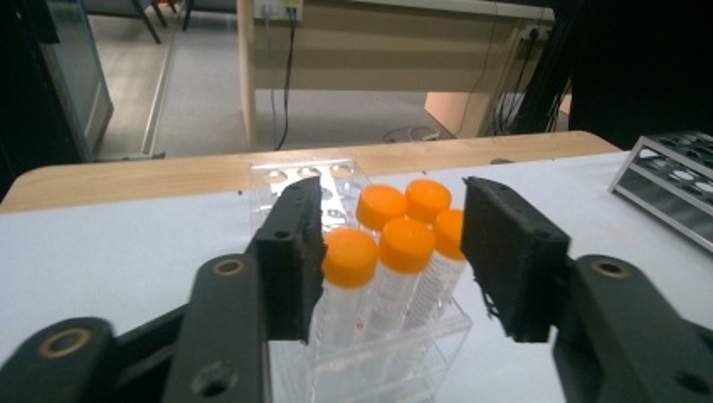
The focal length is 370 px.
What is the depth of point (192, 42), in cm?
291.1
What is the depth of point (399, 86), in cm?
159.8
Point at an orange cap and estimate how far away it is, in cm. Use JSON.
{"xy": [350, 257], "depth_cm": 12.7}
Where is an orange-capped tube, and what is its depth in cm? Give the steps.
Location: (429, 197)
Edge pixels: (405, 193), (448, 208)
Size in the image = sqrt((448 - 405)^2 + (208 - 193)^2) = 46 px
Physical size ≈ 2.0 cm
Depth = focal length * physical size / size in the image = 370 * 2.0 / 46 = 16.1 cm
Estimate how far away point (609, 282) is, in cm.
6.2
